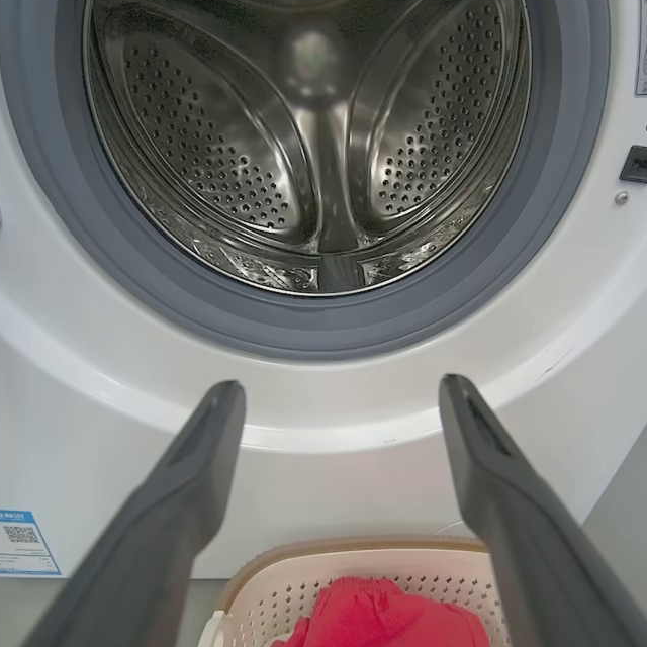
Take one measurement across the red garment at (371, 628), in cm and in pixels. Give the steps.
Real span: about 14.2 cm
Edge pixels: (294, 628), (483, 628)
Span in pixels = 483 - 294 = 189 px
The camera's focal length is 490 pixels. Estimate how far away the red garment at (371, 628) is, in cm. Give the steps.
Distance from the camera = focal length * real span / span in pixels = 490 * 14.2 / 189 = 36.8 cm
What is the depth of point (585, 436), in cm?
39.7
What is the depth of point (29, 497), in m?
0.39
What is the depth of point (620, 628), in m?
0.05
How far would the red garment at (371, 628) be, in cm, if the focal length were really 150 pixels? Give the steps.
Distance from the camera = focal length * real span / span in pixels = 150 * 14.2 / 189 = 11.3 cm
